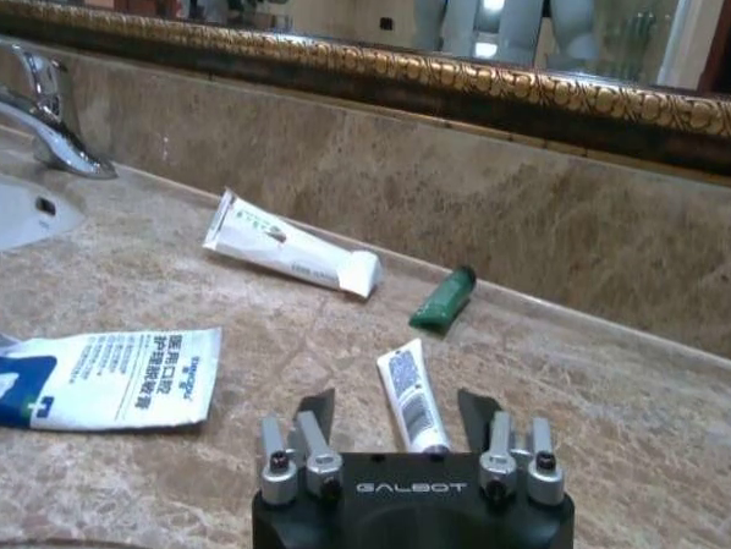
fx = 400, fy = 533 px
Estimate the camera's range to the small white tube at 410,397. 233 mm, roughly.
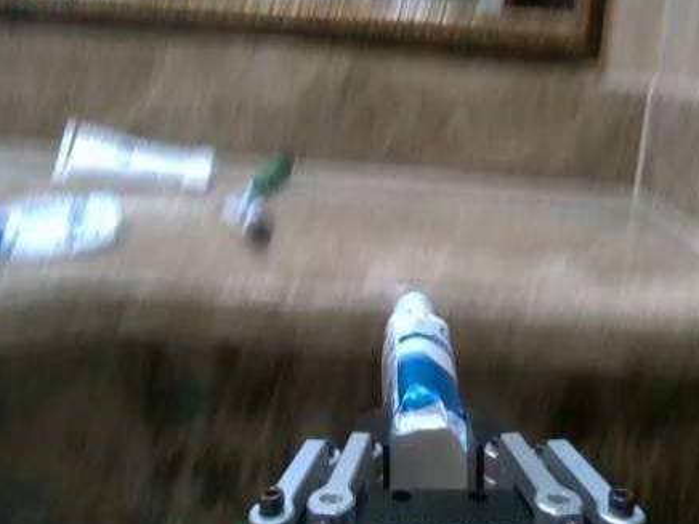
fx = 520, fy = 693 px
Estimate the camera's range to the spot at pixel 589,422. 385 mm, roughly.
